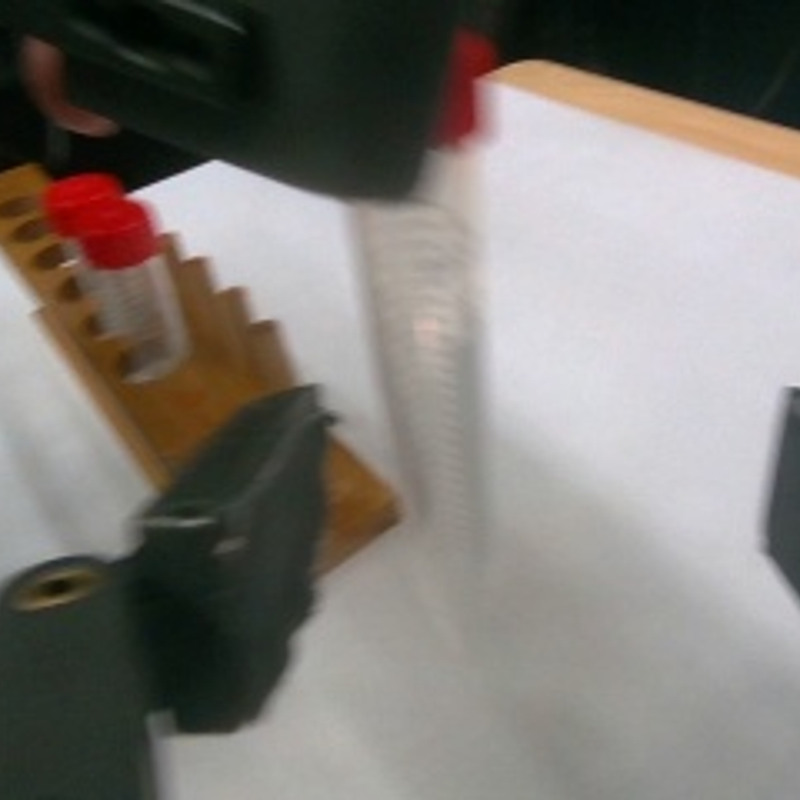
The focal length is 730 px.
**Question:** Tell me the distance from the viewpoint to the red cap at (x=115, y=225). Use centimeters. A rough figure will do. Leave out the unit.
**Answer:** 19

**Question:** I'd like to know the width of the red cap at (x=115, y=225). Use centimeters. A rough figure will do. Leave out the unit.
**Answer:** 2

